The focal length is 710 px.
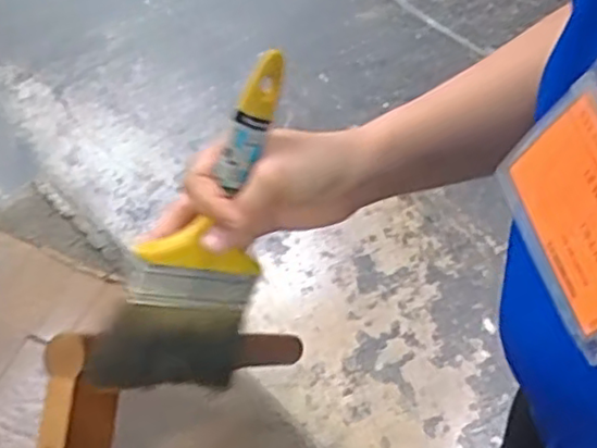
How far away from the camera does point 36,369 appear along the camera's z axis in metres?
1.13

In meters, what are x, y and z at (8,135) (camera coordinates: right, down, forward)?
(-0.765, -0.234, 1.893)

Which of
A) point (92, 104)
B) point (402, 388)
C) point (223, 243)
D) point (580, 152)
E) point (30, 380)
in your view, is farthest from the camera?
point (92, 104)

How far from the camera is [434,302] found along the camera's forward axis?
5.077 ft

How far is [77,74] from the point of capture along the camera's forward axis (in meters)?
1.98

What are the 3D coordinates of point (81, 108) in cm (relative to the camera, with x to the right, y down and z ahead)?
(-58.5, -31.2, 192.9)

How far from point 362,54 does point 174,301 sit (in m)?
1.52

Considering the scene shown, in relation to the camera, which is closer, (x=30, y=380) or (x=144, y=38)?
(x=30, y=380)

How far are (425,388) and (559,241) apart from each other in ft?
4.04

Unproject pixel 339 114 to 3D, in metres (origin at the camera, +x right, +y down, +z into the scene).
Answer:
(0.107, -0.282, 1.833)

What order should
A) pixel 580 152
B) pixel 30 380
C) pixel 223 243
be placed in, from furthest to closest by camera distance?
pixel 30 380 → pixel 223 243 → pixel 580 152

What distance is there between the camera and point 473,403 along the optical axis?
56.58 inches

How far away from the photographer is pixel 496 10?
191.7cm

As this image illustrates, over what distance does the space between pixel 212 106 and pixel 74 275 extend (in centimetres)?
79.8

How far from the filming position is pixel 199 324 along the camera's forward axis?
1.615 feet

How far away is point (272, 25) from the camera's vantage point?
6.274 feet

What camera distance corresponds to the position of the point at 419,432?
56.31 inches

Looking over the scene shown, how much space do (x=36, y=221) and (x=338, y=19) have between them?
103.3 cm

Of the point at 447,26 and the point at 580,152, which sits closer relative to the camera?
the point at 580,152

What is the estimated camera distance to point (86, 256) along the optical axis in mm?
1237

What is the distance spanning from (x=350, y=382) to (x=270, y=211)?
1.09 meters

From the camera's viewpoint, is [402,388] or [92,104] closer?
[402,388]

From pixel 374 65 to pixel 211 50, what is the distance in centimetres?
45.0
